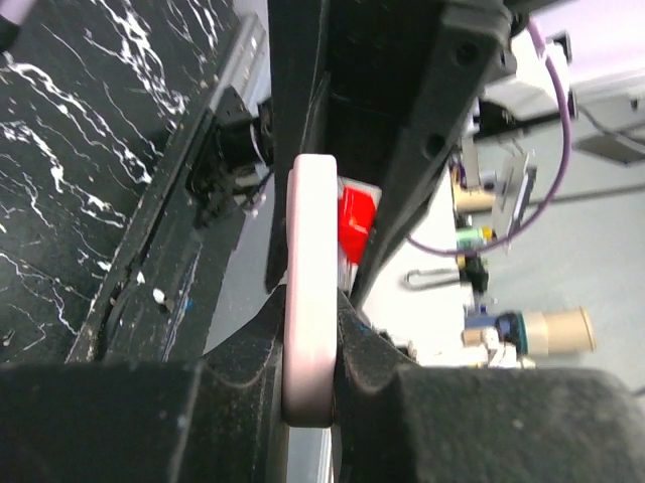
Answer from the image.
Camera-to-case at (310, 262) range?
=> Close to 3.7 inches.
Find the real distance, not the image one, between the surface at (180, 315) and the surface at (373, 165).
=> Best guess: 12.1 inches.
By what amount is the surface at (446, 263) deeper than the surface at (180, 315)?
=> Depth difference is 82.6 inches.
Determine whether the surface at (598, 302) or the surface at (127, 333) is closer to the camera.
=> It's the surface at (127, 333).
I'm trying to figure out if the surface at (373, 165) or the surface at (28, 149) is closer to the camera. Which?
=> The surface at (373, 165) is nearer.
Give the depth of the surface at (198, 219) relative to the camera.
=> Looks like 18.5 inches.
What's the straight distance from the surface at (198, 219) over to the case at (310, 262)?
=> Around 15.8 inches, point to point.
